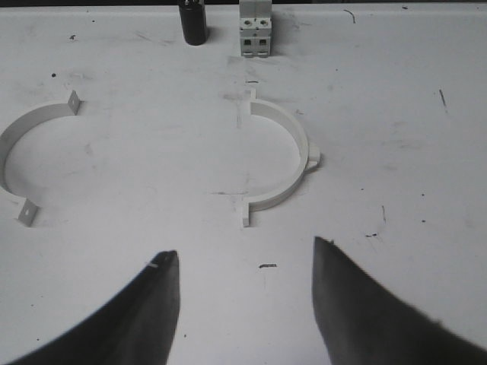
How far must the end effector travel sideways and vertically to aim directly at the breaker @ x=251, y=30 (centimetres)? 0.6 cm right / 7.3 cm up.
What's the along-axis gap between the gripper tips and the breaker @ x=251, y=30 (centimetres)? About 35.1 cm.
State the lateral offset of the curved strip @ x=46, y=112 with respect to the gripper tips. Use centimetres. 21.3 cm left.
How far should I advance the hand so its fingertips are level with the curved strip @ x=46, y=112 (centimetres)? About 30.2 cm.
